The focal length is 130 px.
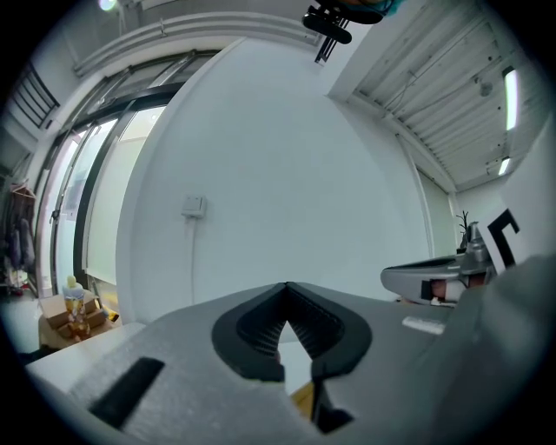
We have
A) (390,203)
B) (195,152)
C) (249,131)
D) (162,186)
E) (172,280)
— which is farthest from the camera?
(390,203)

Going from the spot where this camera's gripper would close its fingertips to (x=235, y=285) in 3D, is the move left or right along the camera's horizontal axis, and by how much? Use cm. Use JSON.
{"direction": "left", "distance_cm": 17.9}

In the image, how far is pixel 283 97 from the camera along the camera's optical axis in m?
0.74

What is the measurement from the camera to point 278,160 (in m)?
0.61

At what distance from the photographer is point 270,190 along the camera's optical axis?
22.33 inches

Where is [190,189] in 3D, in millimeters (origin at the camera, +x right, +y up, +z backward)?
(-377, 125, -479)

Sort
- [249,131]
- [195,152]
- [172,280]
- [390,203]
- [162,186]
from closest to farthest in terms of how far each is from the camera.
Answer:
[172,280] → [162,186] → [195,152] → [249,131] → [390,203]

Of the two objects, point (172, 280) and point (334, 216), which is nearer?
point (172, 280)

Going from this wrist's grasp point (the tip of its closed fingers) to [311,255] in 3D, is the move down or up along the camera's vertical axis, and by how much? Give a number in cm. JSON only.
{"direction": "down", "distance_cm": 10.4}

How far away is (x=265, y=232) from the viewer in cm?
52.4

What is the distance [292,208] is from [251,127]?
491 mm

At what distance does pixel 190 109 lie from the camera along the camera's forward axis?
0.54 m

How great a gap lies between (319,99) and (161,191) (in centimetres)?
127.0

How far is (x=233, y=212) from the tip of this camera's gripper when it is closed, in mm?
452

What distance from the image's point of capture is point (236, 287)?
1.479 feet

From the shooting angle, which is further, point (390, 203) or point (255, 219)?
point (390, 203)

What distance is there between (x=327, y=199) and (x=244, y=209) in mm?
405

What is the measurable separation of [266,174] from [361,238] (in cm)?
60.1

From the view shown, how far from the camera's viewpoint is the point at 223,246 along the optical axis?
473mm

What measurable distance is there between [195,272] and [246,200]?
0.35 meters

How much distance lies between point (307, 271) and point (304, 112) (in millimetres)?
976

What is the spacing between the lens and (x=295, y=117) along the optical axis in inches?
28.02

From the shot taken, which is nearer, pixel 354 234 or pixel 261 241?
pixel 261 241

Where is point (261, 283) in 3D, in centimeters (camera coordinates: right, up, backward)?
(-7.4, -25.0, -47.4)

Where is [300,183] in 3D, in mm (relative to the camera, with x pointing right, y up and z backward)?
(91, 168, -613)

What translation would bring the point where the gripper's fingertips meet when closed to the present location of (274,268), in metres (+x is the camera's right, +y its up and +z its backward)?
(-0.036, -0.141, -0.390)

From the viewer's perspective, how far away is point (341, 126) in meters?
0.82
